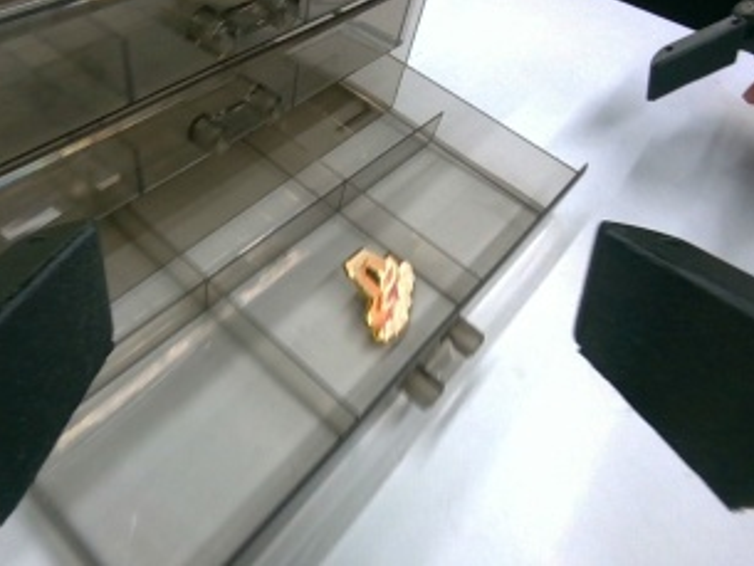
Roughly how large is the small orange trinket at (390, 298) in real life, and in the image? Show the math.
Physical span: about 3.0 cm
Edges: (371, 251), (402, 327)
Span in pixels = sqrt((402 - 371)^2 + (327 - 251)^2) = 82 px
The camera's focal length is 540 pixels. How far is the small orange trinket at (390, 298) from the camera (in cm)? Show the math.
Depth = focal length * physical span / span in pixels = 540 * 3.0 / 82 = 19.8 cm
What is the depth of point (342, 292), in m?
0.203
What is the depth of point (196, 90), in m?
0.158
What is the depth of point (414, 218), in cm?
23.3
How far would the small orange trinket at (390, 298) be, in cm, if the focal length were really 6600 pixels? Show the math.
Depth = focal length * physical span / span in pixels = 6600 * 3.0 / 82 = 241.5 cm
